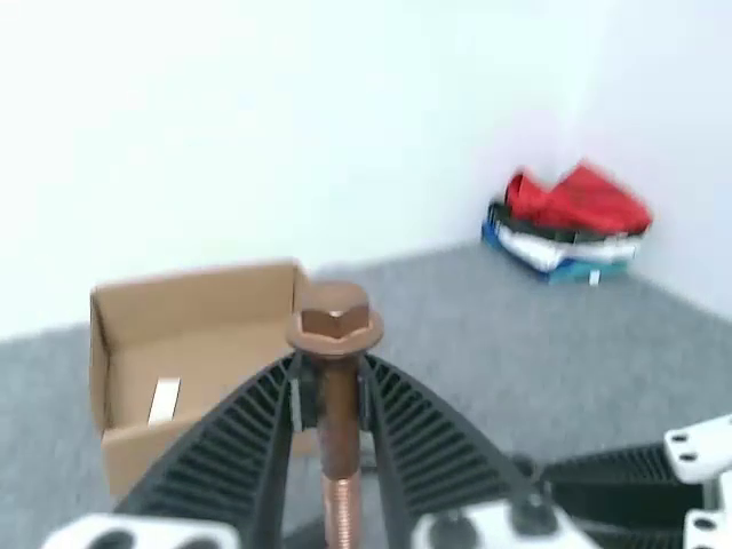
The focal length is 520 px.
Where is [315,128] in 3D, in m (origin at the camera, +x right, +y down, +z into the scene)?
(-0.054, -0.160, 0.567)

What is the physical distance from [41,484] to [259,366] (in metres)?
0.187

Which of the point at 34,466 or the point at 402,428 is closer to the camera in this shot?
the point at 402,428

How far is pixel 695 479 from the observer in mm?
166

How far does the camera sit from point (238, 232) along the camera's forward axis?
22.52 inches

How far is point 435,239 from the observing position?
748 mm

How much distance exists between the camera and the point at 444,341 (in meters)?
0.551

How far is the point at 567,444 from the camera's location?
441 millimetres

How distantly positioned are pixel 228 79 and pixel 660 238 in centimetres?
59.5

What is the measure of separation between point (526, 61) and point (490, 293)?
1.029ft

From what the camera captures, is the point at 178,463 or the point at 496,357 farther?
the point at 496,357

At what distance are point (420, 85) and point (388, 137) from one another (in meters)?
0.071

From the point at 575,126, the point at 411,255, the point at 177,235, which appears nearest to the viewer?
the point at 177,235

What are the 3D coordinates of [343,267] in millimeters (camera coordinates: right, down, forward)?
(-27, -10, 673)

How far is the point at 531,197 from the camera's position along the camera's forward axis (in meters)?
0.759

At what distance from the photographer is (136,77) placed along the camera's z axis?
45.3 centimetres

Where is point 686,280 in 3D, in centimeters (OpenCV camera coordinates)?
(42.9, 0.8, 68.9)

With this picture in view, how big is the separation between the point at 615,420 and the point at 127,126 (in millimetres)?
517

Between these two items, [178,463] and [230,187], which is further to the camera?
[230,187]

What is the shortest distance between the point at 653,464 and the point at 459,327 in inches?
15.52

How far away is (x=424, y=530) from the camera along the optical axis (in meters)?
0.070

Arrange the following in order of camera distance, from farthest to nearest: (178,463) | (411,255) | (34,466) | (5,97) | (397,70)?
(411,255) → (397,70) → (5,97) → (34,466) → (178,463)

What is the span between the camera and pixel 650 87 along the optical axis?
2.234 ft
